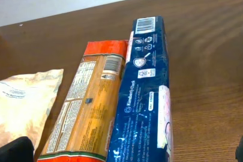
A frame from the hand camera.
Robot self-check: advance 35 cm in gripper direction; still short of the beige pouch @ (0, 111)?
No.
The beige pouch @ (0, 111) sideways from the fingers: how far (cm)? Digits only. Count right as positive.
-23.2
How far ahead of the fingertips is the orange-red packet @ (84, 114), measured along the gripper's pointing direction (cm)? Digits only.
14.4
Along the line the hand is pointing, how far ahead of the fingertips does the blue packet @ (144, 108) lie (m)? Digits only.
0.095
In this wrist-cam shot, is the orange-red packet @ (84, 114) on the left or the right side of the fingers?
left
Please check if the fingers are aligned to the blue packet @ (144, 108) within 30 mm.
No.
